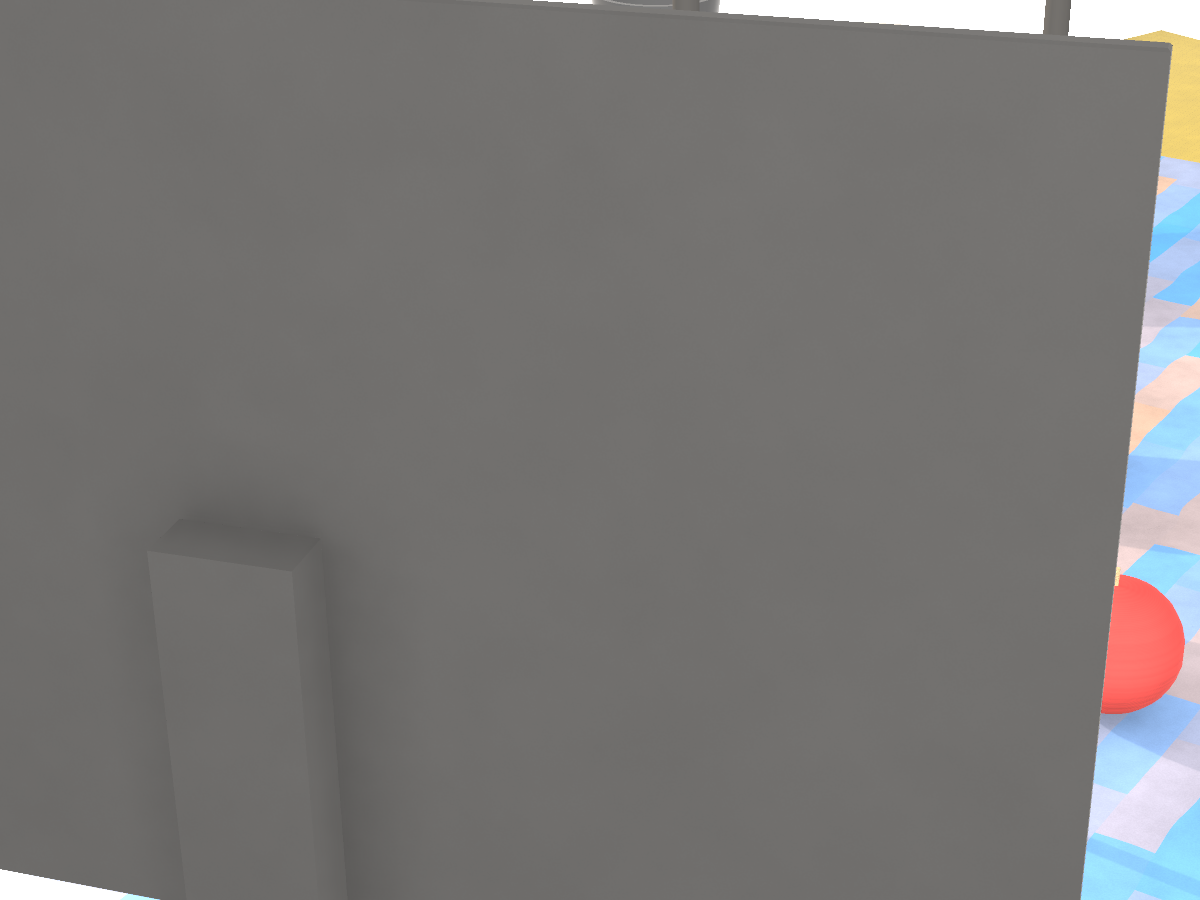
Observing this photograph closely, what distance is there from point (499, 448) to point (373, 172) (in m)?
0.102

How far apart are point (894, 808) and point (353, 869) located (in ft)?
0.707

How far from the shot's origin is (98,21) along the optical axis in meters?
0.706

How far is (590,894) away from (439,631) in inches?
4.60

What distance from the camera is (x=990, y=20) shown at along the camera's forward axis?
5089mm

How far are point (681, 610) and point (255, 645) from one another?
0.152m

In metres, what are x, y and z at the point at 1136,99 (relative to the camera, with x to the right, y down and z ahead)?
(0.153, -0.100, 0.619)

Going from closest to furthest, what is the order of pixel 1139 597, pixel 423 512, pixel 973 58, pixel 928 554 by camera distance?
1. pixel 973 58
2. pixel 928 554
3. pixel 423 512
4. pixel 1139 597

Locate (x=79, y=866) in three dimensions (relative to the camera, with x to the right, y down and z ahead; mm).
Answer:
(-209, 167, 870)

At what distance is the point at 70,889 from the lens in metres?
1.041

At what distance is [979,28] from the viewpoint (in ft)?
16.653

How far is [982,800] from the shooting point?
73.3cm

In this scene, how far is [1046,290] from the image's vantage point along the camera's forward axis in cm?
65.1

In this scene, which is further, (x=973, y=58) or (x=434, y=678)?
(x=434, y=678)

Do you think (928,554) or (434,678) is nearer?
(928,554)

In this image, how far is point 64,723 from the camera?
84.0 cm

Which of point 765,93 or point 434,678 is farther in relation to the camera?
point 434,678

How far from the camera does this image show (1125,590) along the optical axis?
114.8 centimetres

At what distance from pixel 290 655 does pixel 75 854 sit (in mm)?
174

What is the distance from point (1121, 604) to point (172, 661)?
0.560 meters

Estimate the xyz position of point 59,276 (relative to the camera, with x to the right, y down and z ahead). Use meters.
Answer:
(-0.187, -0.060, 0.752)

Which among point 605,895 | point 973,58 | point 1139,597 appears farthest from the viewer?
point 1139,597

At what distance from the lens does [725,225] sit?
67.2cm
